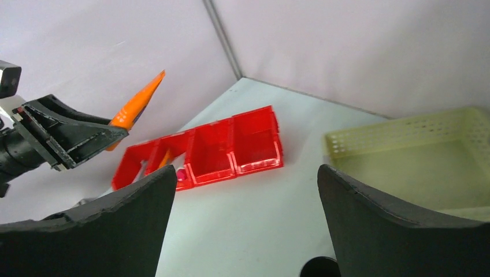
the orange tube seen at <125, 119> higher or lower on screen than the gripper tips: Higher.
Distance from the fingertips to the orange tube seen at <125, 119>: 287 millimeters.
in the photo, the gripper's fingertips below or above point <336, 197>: Above.
